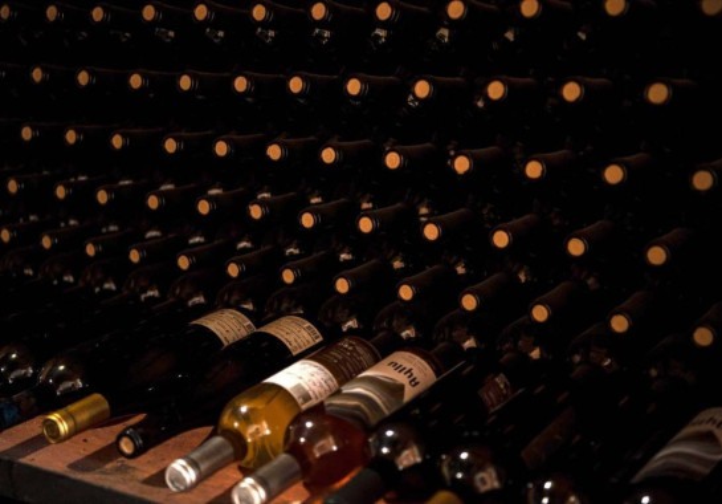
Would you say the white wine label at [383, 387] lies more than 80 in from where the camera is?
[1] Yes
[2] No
2
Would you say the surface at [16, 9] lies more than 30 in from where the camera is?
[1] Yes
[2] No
1
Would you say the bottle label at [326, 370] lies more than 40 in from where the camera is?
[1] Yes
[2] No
1
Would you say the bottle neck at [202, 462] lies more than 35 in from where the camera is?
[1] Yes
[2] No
1
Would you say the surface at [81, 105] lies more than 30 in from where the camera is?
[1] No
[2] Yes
2
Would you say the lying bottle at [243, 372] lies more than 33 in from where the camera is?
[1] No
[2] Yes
2
